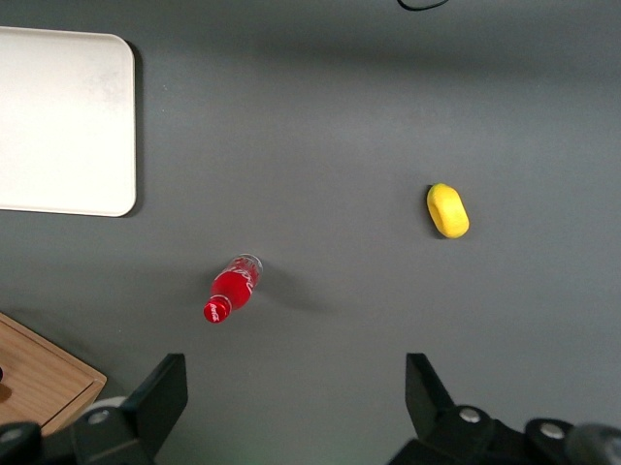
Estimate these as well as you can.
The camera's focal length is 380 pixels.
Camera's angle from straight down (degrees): 10 deg
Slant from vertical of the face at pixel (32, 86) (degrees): 89 deg
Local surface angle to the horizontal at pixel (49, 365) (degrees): 88 deg
